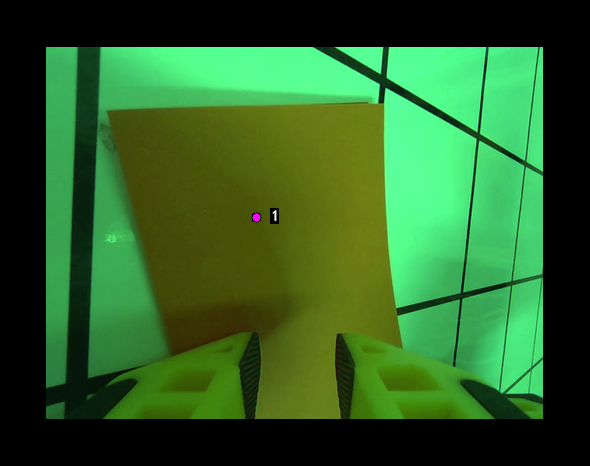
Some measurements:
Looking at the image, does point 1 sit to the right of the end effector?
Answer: no
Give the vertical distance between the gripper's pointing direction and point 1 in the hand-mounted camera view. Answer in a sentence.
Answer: Point 1 is 3.6 cm up.
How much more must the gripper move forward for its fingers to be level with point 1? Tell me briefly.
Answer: Point 1: 1.7 cm.
